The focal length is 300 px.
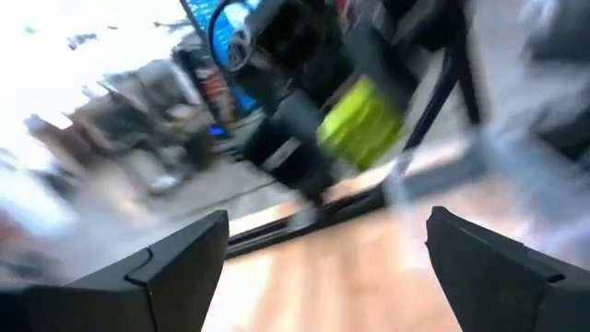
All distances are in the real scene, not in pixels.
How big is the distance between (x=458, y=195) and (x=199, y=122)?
12.750 ft

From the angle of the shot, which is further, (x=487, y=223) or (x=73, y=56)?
(x=73, y=56)

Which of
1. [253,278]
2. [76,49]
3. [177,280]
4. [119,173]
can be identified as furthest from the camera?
[119,173]

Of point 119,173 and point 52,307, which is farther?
point 119,173

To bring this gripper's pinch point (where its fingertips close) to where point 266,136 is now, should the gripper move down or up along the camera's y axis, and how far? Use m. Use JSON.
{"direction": "up", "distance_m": 0.043}

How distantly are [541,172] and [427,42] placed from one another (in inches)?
11.43

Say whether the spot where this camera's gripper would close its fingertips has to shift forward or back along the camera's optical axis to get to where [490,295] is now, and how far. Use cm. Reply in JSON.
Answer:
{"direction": "back", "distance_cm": 3.7}

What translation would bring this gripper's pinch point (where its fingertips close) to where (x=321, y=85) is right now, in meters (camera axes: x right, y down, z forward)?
(0.007, -0.081, 0.111)

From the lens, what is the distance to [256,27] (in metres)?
0.207

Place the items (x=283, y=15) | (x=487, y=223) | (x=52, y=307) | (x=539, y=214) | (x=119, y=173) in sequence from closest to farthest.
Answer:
(x=52, y=307) → (x=283, y=15) → (x=539, y=214) → (x=487, y=223) → (x=119, y=173)

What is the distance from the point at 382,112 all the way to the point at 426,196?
1.793ft

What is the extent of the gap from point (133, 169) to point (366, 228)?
4.385 metres

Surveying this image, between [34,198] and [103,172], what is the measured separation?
85.8 centimetres

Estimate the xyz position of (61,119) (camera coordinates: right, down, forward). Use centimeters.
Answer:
(-309.4, -64.6, 386.4)

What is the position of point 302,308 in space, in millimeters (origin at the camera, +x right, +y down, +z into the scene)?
(9, 253, 540)

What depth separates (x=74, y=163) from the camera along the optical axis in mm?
4134

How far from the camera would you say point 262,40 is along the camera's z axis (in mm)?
209

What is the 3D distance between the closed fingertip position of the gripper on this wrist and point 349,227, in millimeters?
590

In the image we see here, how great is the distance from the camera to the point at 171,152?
4191 mm

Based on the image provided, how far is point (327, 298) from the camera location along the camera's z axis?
53.3 centimetres

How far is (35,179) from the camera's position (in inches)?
157.14

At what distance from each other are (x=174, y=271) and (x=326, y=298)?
51.5 cm

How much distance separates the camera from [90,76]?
370.9cm

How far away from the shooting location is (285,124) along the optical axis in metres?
0.215

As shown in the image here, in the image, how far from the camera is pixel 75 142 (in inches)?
159.59

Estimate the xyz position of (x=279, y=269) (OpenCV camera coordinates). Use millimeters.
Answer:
(-40, 223, 660)
